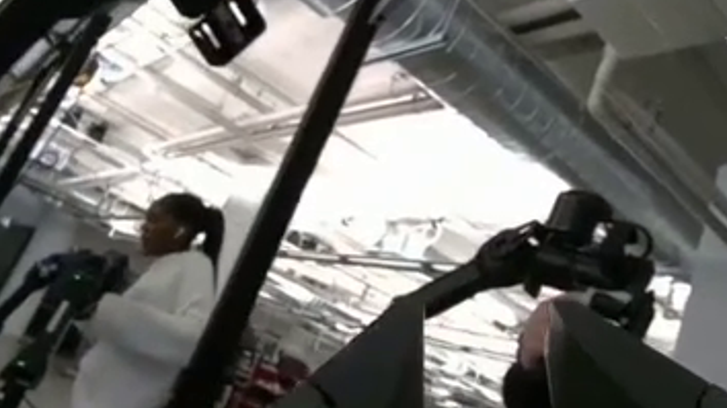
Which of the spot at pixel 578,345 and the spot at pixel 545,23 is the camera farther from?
The spot at pixel 545,23.
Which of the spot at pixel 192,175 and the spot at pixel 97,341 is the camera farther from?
The spot at pixel 192,175.
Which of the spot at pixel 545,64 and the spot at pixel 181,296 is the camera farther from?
The spot at pixel 545,64.
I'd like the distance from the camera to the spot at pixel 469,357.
4.70 m.
